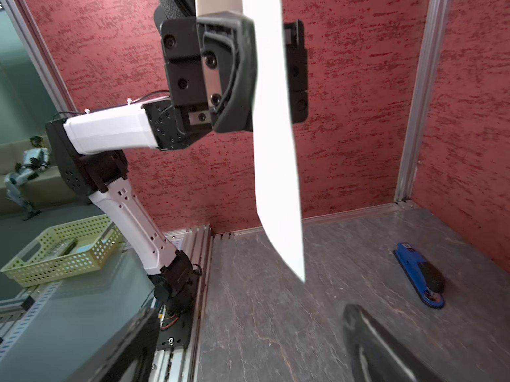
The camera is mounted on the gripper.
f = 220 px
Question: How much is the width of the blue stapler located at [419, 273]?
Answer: Looks like 59 mm.

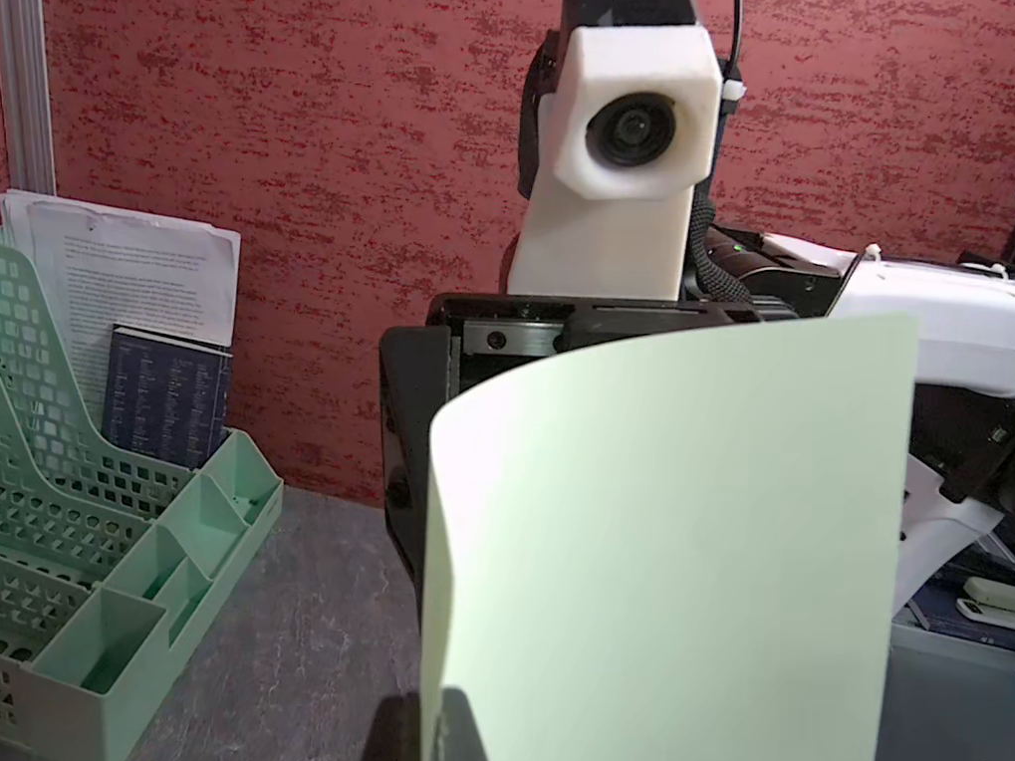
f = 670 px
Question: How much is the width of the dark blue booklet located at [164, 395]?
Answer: Looks like 133 mm.

